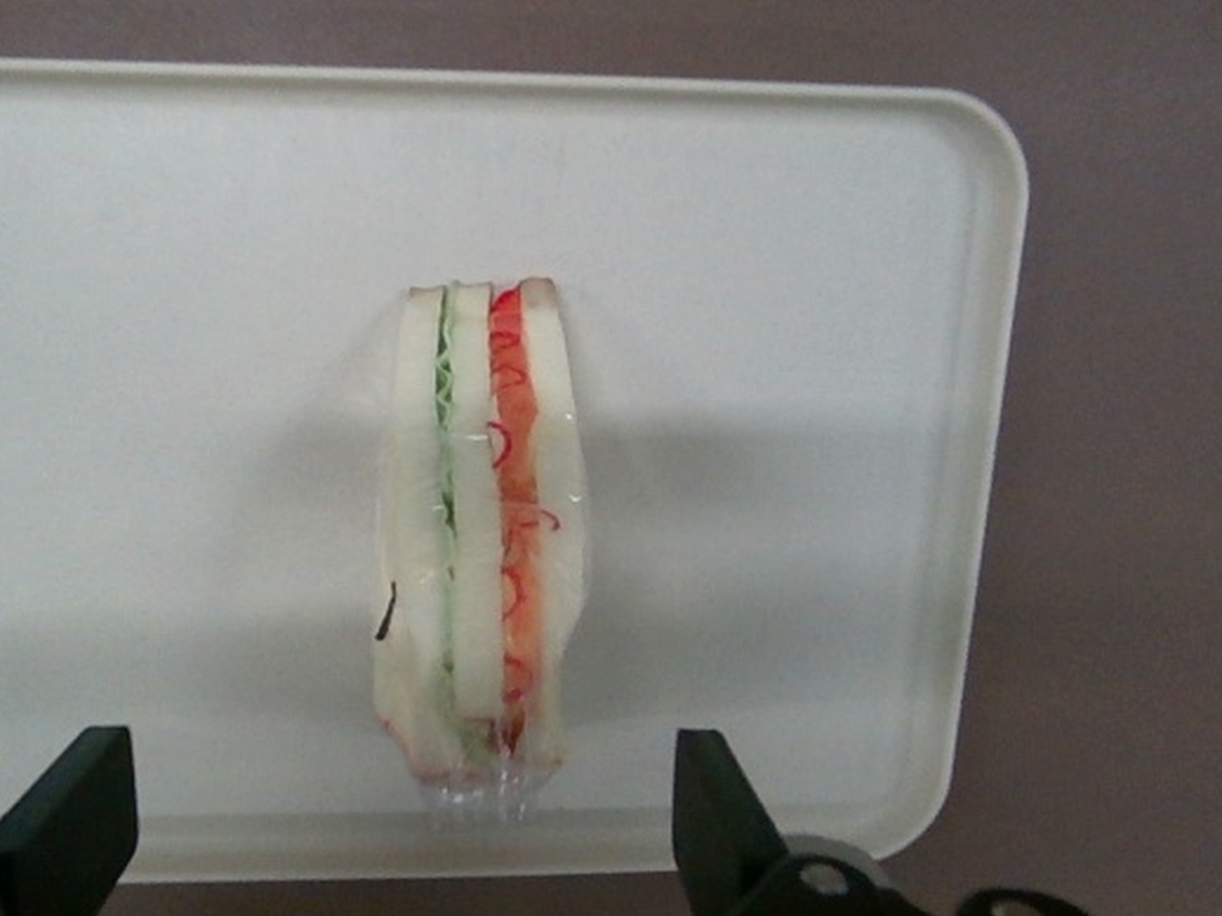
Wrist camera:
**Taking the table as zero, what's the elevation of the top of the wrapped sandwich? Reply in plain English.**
Its top is 9.9 cm up.

